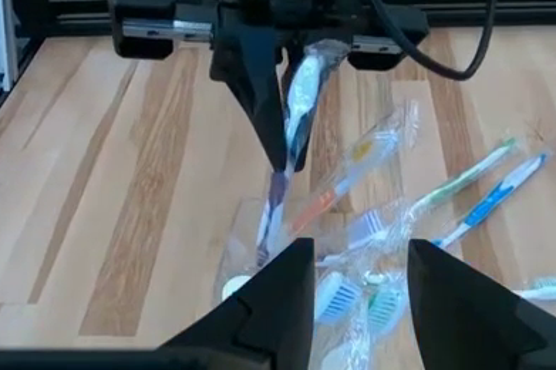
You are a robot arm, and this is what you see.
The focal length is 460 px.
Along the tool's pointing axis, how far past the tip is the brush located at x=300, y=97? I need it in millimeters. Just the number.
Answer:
150
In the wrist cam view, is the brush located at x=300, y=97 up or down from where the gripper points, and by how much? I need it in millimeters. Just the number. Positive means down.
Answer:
-9
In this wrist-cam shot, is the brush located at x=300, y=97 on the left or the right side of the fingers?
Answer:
left
